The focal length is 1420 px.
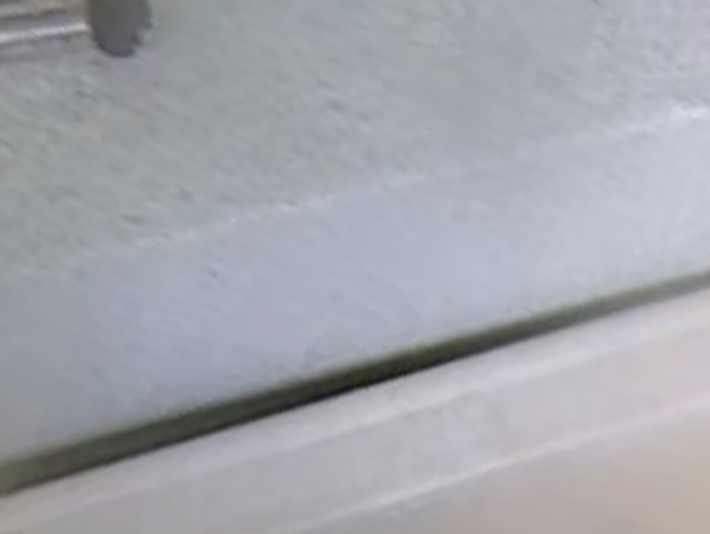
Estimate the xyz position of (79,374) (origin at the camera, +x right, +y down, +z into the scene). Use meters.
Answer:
(-0.094, 0.037, 0.489)

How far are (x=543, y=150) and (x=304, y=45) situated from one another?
0.079 metres

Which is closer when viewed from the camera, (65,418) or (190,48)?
(190,48)

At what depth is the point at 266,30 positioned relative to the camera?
1.410ft

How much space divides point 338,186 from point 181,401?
0.150m

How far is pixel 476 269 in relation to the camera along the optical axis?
0.492m

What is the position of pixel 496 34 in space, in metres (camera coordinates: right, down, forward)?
(0.043, -0.071, 0.429)

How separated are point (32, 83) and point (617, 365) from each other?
24.1 centimetres

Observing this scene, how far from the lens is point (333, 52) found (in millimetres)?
427

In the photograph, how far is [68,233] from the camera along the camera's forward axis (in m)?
0.411

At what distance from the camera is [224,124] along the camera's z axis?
0.419 meters

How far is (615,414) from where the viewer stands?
0.526 meters

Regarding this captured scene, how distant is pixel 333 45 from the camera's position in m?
0.428

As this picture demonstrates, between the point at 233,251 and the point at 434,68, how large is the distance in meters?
0.083

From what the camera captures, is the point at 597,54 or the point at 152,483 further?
the point at 152,483

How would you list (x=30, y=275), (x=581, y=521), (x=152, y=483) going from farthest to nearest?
(x=581, y=521) > (x=152, y=483) > (x=30, y=275)

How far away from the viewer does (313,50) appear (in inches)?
16.84

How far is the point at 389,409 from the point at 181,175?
153 mm

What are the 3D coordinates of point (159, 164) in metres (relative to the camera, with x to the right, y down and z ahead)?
(-0.057, -0.030, 0.415)

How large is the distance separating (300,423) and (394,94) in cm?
15.1

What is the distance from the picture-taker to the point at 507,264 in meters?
0.493

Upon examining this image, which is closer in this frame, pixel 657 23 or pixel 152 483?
pixel 657 23

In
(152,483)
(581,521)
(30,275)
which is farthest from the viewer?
(581,521)
